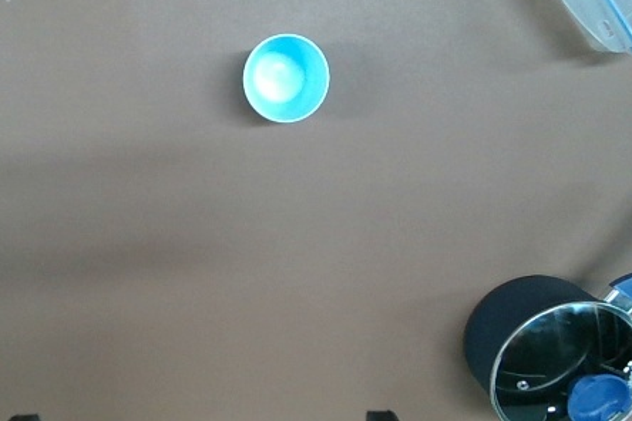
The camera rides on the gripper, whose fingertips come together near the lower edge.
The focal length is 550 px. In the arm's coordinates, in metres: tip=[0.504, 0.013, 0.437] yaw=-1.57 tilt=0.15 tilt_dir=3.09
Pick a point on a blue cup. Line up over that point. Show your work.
Blue cup: at (285, 76)
Spot straight below the gripper: (230, 167)
Gap right in the image ≈ 0.057 m
Gap up in the image ≈ 0.094 m
Image right, in the arm's axes = (cos(yaw), sin(yaw)) = (cos(-1.57), sin(-1.57)) = (0.001, -1.000)
Image up, in the arm's axes = (-sin(yaw), cos(yaw)) = (1.000, 0.001)
Move = gap right × image right + gap up × image up = 0.057 × (0.001, -1.000) + 0.094 × (1.000, 0.001) = (0.094, -0.057) m
Goal = tip + move = (0.504, 0.013) + (0.094, -0.057) = (0.598, -0.044) m
Distance to move = √(0.094² + (-0.057)²) = 0.110 m
Lined up to begin with (within 0.02 m)? 0.110 ≥ 0.02, so no
